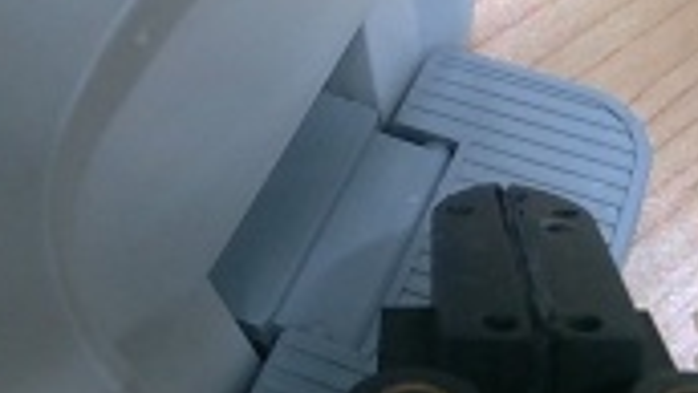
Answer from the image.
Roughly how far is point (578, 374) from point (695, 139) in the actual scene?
Around 0.074 meters.

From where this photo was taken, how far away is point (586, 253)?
Around 0.087 meters.

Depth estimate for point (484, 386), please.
Around 0.075 meters.

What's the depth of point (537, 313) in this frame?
Around 0.078 meters.

